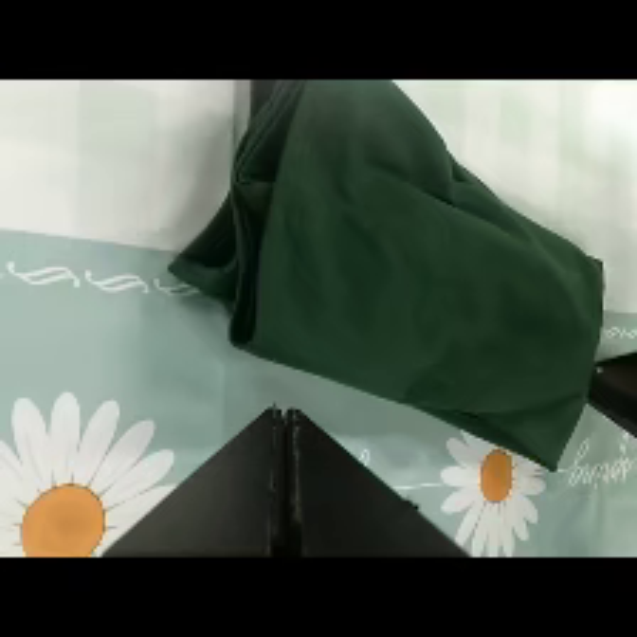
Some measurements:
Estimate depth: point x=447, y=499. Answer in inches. Its depth is about 17.9 in.
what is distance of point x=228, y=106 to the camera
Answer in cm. Somewhere near 36.9 cm.
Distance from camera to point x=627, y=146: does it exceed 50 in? no
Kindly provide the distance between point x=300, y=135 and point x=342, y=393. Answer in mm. Estimated: 151 mm.
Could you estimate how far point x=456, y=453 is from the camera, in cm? About 46.3 cm from the camera.
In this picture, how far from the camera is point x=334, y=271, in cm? 36.5 cm from the camera.
